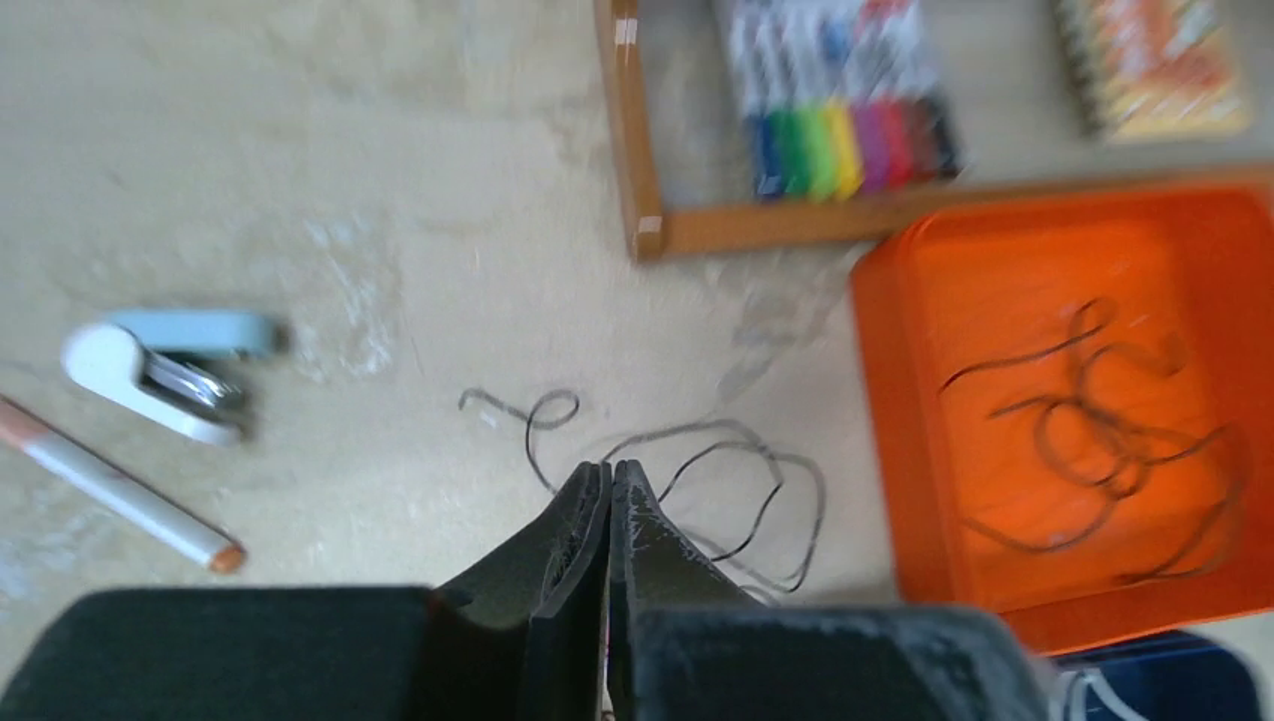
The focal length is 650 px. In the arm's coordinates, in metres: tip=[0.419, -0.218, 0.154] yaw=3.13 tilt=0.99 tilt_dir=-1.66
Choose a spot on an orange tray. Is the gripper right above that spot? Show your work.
Orange tray: pixel (971, 292)
Where the gripper would land: (590, 470)
Gap right in the picture ≈ 0.190 m
Gap up in the picture ≈ 0.089 m
Picture right, in the arm's axes = (cos(yaw), sin(yaw)) = (cos(3.13), sin(3.13)) = (-1.000, 0.012)
Picture up, in the arm's axes = (-sin(yaw), cos(yaw)) = (-0.012, -1.000)
Move = gap right × picture right + gap up × picture up = 0.190 × (-1.000, 0.012) + 0.089 × (-0.012, -1.000) = (-0.191, -0.087) m
New position = tip + move = (0.419, -0.218) + (-0.191, -0.087) = (0.228, -0.305) m
Distance to move = √((-0.191)² + (-0.087)²) = 0.210 m
Lined up (within 0.02 m)? 0.210 ≥ 0.02, so no
